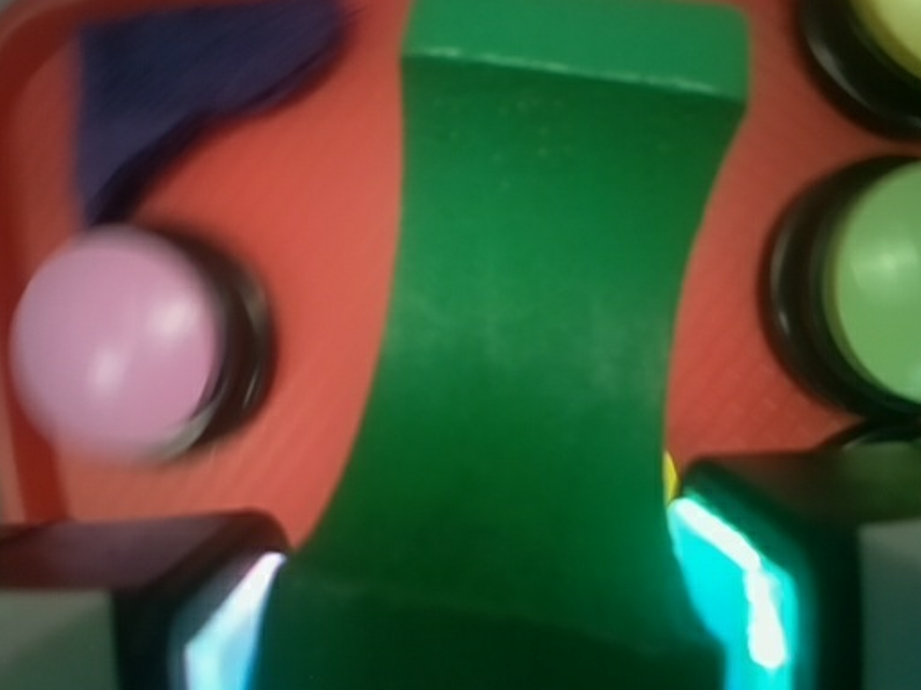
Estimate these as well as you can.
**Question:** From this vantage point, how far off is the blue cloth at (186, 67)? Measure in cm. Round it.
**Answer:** Depth: 20 centimetres.

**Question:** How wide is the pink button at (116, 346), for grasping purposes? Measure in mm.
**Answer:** 84 millimetres wide.

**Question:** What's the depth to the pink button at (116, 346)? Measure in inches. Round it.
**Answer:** About 7 inches.

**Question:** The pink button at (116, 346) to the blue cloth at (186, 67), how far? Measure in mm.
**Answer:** Best guess: 99 millimetres.

